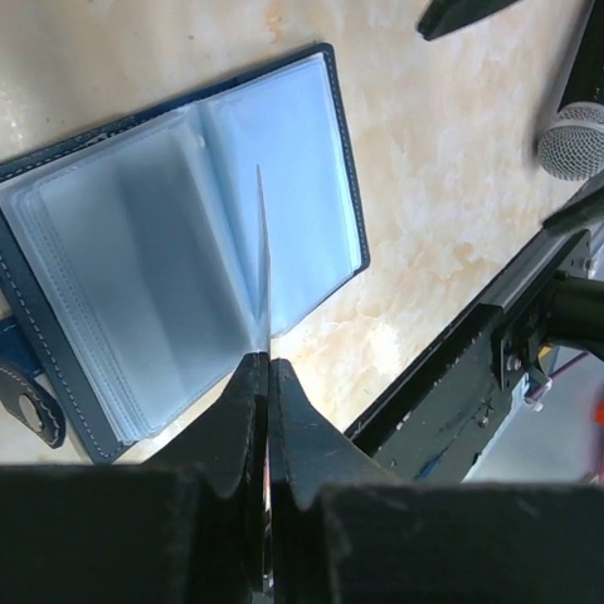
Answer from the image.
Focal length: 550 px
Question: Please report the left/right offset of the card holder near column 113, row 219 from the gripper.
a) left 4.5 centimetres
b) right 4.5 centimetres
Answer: a

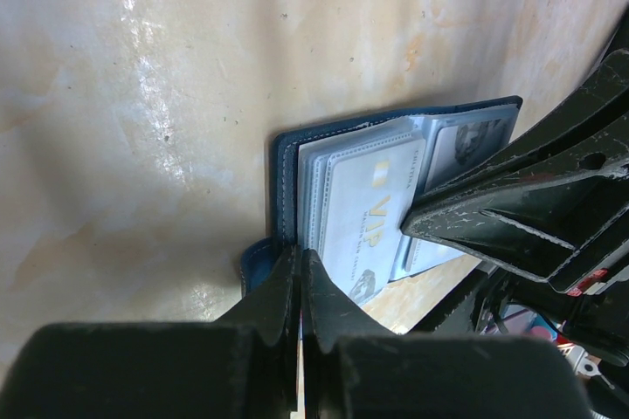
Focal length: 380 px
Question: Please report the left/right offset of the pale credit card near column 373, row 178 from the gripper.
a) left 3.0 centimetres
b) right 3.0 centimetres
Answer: b

